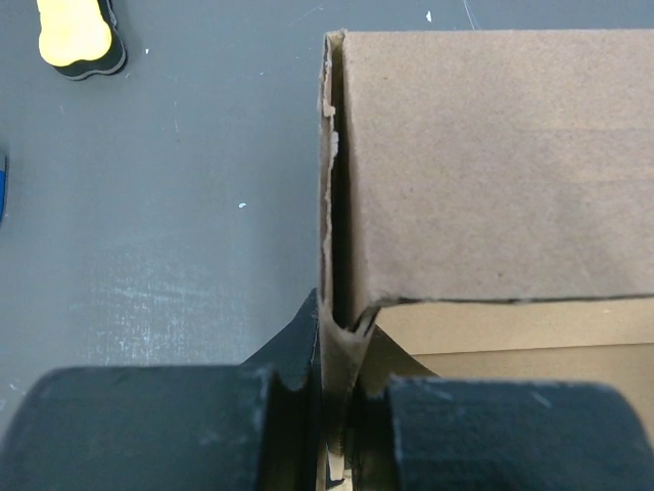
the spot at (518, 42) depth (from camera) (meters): 0.101
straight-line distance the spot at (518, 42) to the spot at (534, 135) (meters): 0.035
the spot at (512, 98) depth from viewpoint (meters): 0.089
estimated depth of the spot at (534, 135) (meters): 0.083
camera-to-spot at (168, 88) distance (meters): 0.229
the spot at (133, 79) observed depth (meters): 0.228
